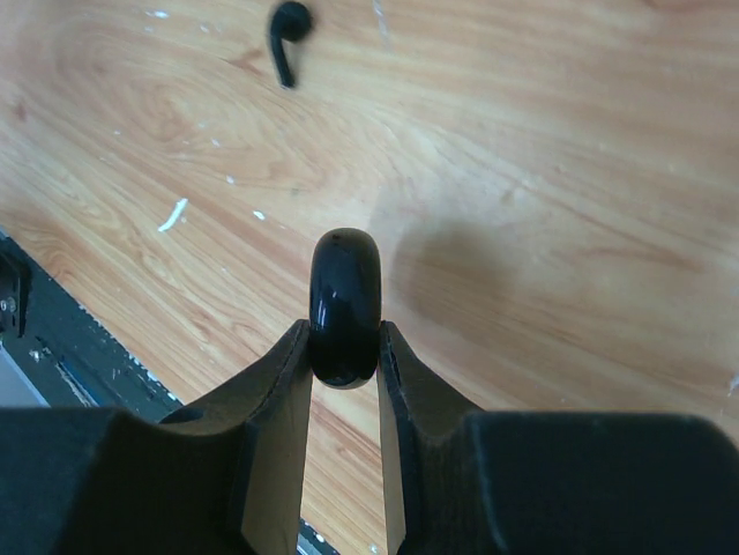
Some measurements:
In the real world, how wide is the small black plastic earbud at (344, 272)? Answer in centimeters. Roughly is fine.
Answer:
About 2 cm, judging by the image.
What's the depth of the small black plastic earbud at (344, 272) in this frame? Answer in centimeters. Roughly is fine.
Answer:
I'd say 12 cm.
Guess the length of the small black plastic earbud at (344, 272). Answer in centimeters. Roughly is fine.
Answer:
About 5 cm.
